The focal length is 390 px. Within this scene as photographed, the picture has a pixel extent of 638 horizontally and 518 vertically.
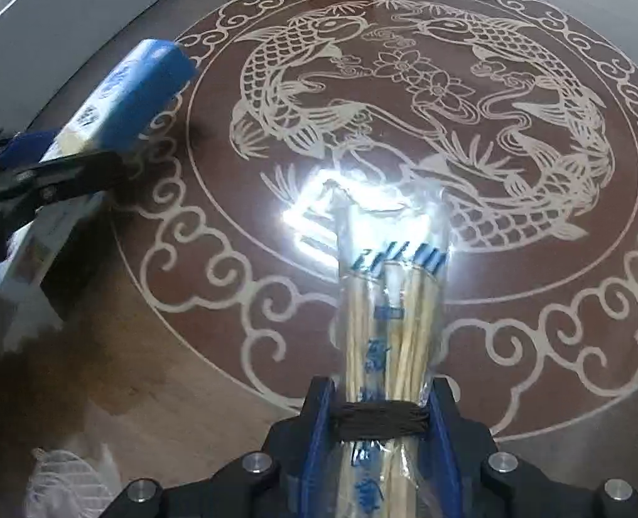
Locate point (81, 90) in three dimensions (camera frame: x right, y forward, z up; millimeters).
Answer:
(-195, 248, 137)

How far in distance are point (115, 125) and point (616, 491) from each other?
0.22 meters

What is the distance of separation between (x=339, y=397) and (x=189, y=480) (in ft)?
0.25

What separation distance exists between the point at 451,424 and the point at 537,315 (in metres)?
0.07

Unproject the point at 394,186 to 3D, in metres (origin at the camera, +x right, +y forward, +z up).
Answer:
(0.032, 0.163, 0.032)

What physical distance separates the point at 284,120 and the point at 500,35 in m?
0.15

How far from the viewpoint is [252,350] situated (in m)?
0.14

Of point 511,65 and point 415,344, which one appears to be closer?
point 415,344

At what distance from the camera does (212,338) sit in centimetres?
14.8

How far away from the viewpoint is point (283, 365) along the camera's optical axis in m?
0.14

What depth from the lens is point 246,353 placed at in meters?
0.14

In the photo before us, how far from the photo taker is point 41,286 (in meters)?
0.18

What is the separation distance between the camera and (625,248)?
13.5 centimetres

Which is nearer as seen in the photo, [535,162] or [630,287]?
[630,287]

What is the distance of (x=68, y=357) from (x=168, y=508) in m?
0.13

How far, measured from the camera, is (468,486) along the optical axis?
0.07 metres

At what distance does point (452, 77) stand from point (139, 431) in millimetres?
230

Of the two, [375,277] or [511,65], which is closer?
[375,277]

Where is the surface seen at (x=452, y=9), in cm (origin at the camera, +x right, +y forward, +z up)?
(8.5, 22.0, 17.8)

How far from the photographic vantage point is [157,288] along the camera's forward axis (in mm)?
161

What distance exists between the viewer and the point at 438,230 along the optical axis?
0.12 meters

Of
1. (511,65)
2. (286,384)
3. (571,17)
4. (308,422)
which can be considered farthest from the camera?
(571,17)

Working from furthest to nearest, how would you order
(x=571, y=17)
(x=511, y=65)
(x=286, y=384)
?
(x=571, y=17), (x=511, y=65), (x=286, y=384)
